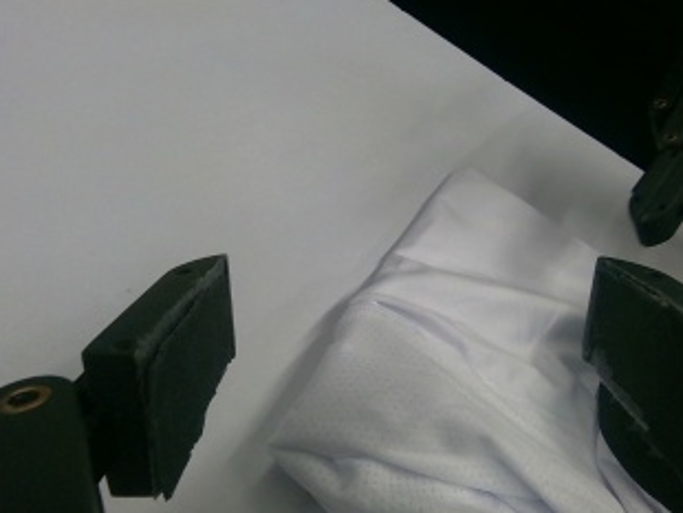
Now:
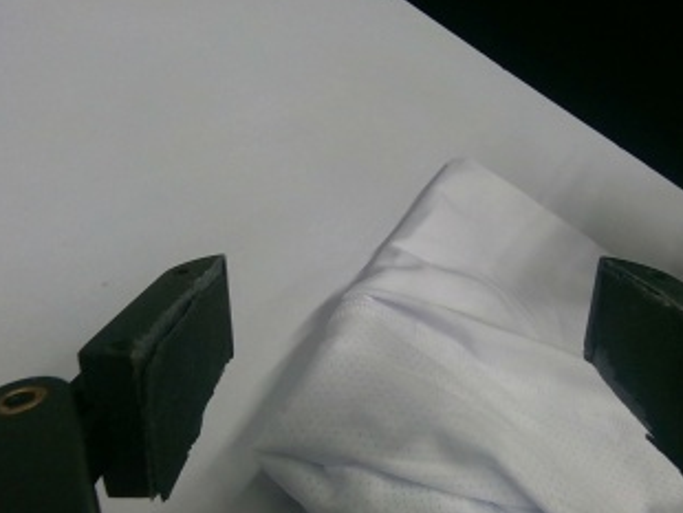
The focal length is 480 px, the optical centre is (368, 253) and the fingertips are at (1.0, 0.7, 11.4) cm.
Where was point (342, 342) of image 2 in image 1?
[349, 344]
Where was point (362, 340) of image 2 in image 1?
[368, 341]
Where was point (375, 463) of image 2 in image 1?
[381, 455]
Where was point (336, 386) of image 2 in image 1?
[344, 384]
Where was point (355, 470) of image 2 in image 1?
[363, 462]
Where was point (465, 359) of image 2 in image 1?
[467, 361]
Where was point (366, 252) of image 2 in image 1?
[374, 258]
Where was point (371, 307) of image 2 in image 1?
[376, 311]
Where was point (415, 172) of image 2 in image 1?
[419, 183]
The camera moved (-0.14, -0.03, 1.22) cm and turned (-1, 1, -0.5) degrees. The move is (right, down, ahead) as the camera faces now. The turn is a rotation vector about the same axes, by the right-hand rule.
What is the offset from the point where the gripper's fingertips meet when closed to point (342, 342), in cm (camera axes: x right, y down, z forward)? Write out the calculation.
In image 1: (349, 344)
Lens distortion: small
With the camera's turn undone = (349, 344) rotated by (1, -1, 0.5) degrees = (340, 335)
Disparity in y = 335 - 342 = -7 px, too small to triangulate
Depth by eye ≈ 16.4 cm
Right of the camera = (x - centre x) · depth / focal length = (342 - 368) · 16.4 / 480 = -0.9 cm
Down from the camera = (y - centre y) · depth / focal length = (342 - 253) · 16.4 / 480 = 3.0 cm
Offset = (right, down, depth) - fingertips = (-0.9, 3.0, 16.4) - (1.0, 0.7, 11.4) = (-1.9, 2.3, 5.0) cm
Between the fingers? no
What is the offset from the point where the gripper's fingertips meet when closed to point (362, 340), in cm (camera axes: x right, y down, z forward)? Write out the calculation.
In image 1: (368, 341)
Lens distortion: small
With the camera's turn undone = (368, 341) rotated by (1, -1, 0.5) degrees = (359, 332)
Disparity in y = 332 - 340 = -8 px, too small to triangulate
Depth by eye ≈ 16.7 cm
Right of the camera = (x - centre x) · depth / focal length = (362 - 368) · 16.7 / 480 = -0.2 cm
Down from the camera = (y - centre y) · depth / focal length = (340 - 253) · 16.7 / 480 = 3.0 cm
Offset = (right, down, depth) - fingertips = (-0.2, 3.0, 16.7) - (1.0, 0.7, 11.4) = (-1.2, 2.3, 5.3) cm
Between the fingers? no
